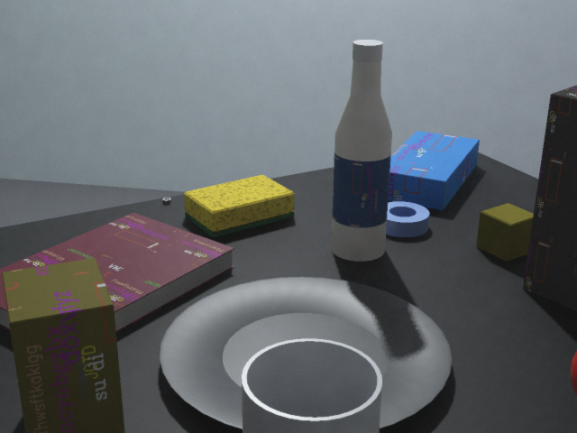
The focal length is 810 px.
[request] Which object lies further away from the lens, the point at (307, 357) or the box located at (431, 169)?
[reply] The box located at (431, 169).
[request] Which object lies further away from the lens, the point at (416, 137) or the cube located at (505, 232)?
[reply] The point at (416, 137).
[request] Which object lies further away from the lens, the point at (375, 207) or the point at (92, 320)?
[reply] The point at (375, 207).
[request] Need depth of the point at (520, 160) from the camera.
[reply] 319.2 centimeters.
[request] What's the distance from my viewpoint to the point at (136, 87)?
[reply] 334.2 centimeters.
